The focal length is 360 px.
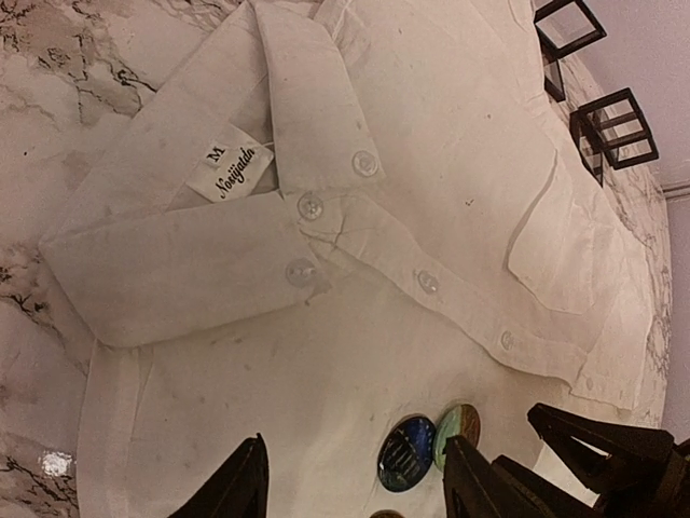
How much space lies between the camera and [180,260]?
131 millimetres

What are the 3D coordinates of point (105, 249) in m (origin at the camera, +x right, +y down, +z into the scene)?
(-0.094, -0.006, 0.116)

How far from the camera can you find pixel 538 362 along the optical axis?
0.238m

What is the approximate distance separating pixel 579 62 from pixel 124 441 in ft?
2.084

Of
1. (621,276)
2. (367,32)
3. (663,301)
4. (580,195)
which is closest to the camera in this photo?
(367,32)

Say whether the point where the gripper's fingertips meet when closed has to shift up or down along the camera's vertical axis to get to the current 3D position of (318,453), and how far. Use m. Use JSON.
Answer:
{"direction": "down", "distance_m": 0.032}

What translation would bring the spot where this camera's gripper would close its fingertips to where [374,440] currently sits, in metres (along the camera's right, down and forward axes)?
(0.010, 0.032, 0.071)

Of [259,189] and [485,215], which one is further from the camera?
[485,215]

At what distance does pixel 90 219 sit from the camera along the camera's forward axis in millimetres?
114

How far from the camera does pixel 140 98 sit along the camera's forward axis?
0.414ft

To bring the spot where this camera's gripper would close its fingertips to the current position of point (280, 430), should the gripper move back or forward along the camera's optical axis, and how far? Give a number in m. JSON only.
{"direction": "forward", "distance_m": 0.050}

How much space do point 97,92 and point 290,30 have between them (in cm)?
9.5

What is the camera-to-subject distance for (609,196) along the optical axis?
37.7cm

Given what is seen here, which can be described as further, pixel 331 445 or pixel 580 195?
pixel 580 195

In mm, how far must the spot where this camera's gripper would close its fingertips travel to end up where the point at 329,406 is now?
64

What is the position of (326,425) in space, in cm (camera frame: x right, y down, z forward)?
(-1.2, 7.2, 15.3)

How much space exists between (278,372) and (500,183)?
181 mm

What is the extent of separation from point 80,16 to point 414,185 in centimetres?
19.4

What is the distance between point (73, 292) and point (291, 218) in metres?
0.096

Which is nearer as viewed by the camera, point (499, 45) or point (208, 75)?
point (208, 75)

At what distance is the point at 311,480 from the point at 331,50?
8.16 inches

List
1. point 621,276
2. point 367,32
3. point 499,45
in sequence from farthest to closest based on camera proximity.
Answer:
point 621,276 → point 499,45 → point 367,32

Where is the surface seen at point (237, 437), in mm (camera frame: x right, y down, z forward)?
(-47, 71, 134)

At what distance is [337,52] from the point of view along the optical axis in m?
0.163

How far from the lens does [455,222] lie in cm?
20.2

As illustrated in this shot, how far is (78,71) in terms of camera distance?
0.111 meters

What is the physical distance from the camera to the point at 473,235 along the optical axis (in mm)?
210
